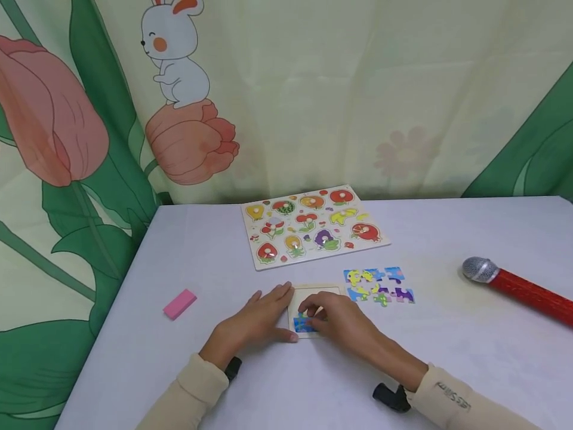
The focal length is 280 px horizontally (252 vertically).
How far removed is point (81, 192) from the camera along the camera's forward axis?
52.0 centimetres

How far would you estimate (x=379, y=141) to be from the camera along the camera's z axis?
684mm

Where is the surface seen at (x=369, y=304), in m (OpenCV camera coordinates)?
(0.151, 0.184, 0.535)

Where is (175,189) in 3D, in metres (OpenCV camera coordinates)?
(-0.309, -0.078, 0.746)

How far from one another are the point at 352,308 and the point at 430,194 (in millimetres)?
528

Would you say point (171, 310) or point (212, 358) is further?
point (171, 310)

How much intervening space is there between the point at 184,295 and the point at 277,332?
0.199 meters

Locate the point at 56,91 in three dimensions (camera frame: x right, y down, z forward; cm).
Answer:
(-40.7, -24.3, 45.4)

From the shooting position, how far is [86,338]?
0.466 metres

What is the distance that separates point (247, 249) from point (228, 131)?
31.0 centimetres

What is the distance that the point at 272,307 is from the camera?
0.462 metres

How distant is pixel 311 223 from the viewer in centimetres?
67.5

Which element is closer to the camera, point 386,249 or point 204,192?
point 386,249

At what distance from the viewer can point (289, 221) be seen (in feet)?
2.230

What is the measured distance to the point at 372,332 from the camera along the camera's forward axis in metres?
0.396

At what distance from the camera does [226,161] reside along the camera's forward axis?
0.717 metres

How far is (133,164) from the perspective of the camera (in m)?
0.666

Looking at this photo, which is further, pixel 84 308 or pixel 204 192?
pixel 204 192

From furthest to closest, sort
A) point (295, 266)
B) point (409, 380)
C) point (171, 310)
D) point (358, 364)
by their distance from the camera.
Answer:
point (295, 266), point (171, 310), point (358, 364), point (409, 380)

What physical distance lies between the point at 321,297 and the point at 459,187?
56.5cm

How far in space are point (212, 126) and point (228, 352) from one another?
0.517 m

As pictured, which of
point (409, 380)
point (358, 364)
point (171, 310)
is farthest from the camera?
point (171, 310)

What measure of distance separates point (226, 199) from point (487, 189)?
688mm
